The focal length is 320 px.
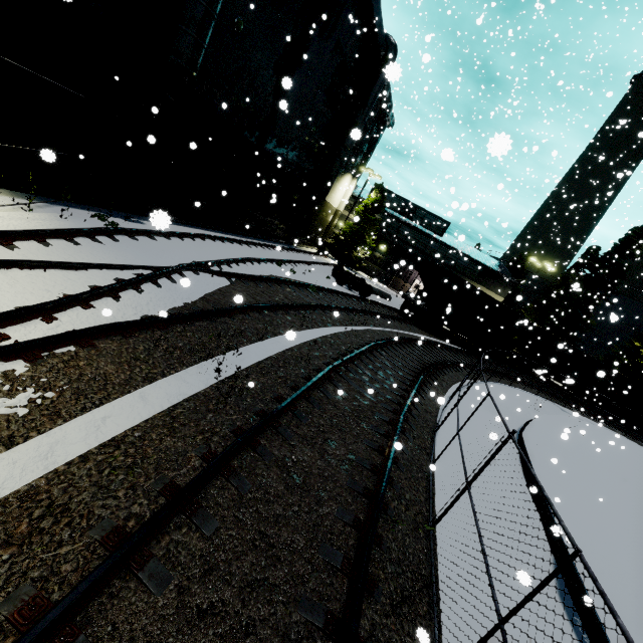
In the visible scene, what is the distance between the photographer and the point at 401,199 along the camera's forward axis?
40.9 m

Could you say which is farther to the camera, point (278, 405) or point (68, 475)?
point (278, 405)

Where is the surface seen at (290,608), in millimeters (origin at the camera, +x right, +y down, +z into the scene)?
(-295, 2758, 3092)

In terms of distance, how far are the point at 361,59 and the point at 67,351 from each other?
2723 cm

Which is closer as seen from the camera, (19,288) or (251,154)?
(19,288)

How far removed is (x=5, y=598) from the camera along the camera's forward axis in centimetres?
225

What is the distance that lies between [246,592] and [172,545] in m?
0.83

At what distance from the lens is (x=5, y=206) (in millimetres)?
7852

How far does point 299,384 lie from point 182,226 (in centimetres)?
1118

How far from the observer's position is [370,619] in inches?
132

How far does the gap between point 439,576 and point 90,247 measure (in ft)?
30.8

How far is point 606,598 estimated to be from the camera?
2.29 m

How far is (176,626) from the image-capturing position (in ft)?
8.44

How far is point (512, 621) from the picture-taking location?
4434 millimetres

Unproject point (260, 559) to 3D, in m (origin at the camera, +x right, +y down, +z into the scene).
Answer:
(-0.64, 2.48, 3.36)

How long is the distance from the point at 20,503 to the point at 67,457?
1.99 feet

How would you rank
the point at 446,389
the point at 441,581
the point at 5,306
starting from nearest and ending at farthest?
the point at 441,581 → the point at 5,306 → the point at 446,389

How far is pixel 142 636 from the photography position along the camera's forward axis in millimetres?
2424

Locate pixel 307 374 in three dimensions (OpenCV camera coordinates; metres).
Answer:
(-0.32, 1.25, 7.64)

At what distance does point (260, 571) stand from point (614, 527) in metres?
10.5

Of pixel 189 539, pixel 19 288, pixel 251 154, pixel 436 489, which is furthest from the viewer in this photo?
pixel 251 154

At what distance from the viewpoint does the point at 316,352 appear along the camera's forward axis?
9.29 meters

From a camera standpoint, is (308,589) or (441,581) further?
(441,581)
